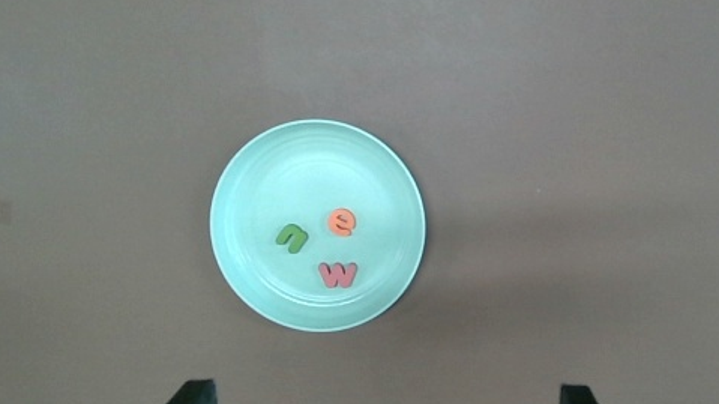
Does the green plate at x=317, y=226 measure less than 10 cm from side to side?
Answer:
No.
